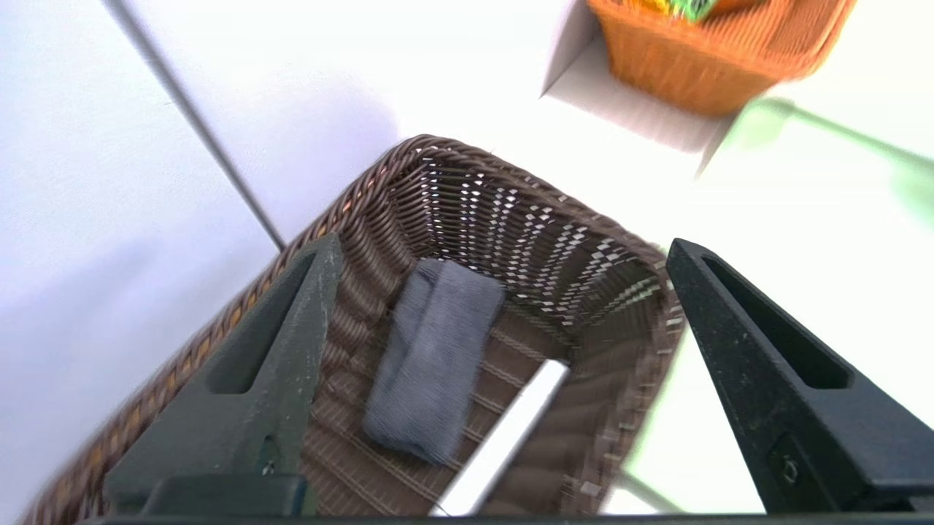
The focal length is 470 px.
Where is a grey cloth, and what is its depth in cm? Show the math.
Location: (452, 297)
Edge pixels: (404, 451), (460, 266)
Apparent size = sqrt((460 - 404)**2 + (451 - 266)**2) = 193 px
Real size ~ 11.1 cm
Depth = focal length * real size / apparent size = 470 * 11.1 / 193 = 27.0 cm
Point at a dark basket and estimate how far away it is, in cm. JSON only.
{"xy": [442, 203], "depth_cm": 31.5}
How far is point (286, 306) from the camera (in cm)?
9.7
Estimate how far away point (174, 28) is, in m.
0.154
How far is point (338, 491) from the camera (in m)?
0.278
